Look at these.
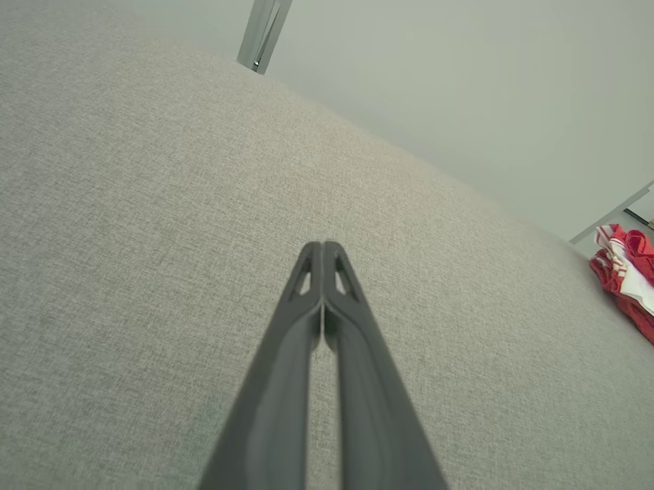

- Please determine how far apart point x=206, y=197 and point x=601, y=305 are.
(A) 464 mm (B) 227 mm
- A
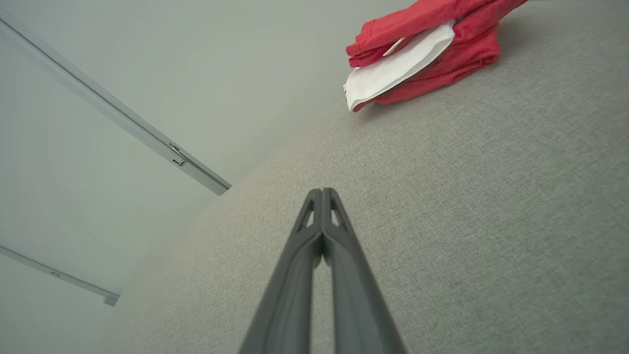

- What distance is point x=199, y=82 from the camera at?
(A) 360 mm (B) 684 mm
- B
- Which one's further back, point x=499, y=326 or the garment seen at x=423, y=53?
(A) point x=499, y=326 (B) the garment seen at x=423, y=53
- B
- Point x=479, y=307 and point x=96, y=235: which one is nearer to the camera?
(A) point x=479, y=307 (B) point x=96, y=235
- A
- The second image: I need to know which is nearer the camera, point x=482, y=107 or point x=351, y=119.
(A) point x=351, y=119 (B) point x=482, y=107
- B
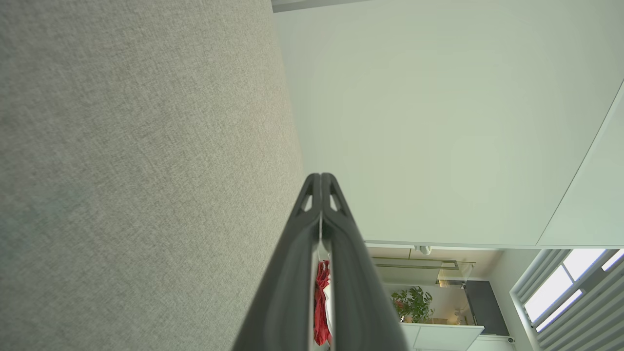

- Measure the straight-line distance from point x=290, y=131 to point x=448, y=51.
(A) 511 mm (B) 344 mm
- A
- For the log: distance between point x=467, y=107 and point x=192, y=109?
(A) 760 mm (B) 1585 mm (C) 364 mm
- A
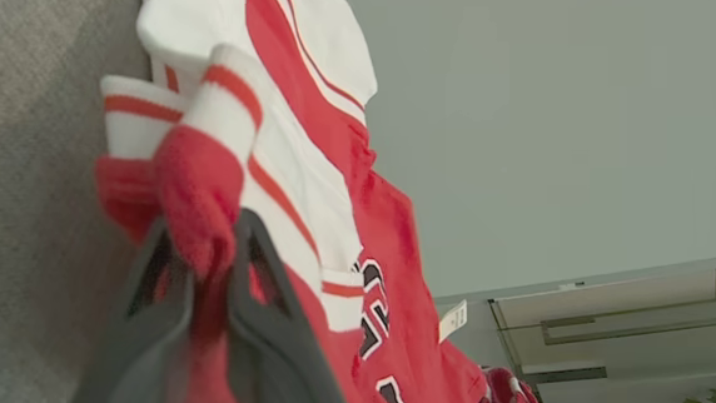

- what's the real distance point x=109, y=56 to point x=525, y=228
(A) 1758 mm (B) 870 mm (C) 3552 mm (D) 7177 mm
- B
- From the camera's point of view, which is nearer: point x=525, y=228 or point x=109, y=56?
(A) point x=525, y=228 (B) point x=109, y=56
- B
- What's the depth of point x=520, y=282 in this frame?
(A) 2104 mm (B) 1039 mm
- B
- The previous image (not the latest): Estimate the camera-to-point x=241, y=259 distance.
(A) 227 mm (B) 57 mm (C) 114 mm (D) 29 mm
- A
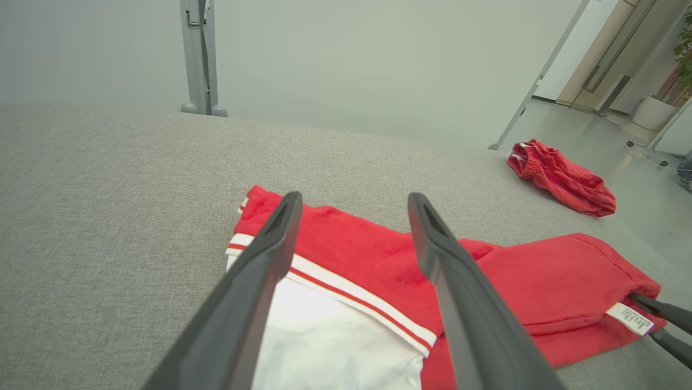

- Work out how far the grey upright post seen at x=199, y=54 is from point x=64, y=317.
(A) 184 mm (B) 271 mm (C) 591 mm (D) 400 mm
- C
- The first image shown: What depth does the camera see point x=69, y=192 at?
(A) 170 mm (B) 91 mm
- A
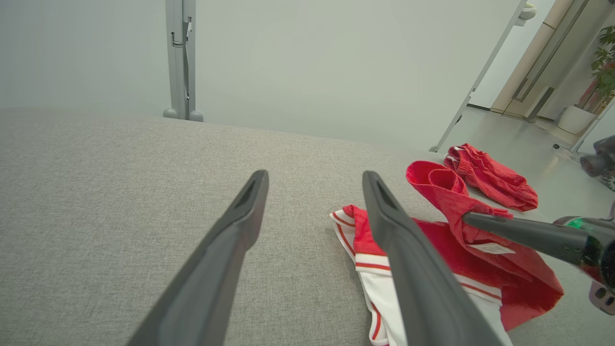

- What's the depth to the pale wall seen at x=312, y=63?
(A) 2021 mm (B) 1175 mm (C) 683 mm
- C
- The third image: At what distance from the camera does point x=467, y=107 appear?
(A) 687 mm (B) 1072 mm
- A
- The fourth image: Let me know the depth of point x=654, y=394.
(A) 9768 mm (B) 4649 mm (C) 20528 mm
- B
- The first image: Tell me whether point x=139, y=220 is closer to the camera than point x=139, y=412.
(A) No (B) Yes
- A
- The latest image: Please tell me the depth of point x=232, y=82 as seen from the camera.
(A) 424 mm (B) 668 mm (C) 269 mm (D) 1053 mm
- B
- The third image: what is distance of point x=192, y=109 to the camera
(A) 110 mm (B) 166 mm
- B
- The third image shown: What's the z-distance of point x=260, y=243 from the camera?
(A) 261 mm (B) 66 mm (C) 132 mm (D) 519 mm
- A
